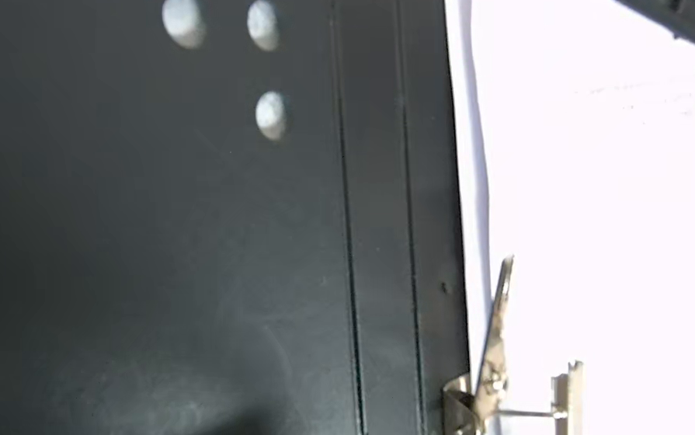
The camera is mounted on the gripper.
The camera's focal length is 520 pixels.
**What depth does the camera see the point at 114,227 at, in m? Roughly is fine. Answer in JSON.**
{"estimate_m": 0.08}

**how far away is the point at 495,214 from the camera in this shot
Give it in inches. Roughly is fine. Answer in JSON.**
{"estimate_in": 6}

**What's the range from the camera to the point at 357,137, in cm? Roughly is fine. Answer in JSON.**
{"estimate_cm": 11}

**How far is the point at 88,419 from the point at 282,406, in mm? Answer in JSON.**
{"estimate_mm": 37}

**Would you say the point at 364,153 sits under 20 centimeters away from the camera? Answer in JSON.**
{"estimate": true}

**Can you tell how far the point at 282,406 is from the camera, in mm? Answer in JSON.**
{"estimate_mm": 102}

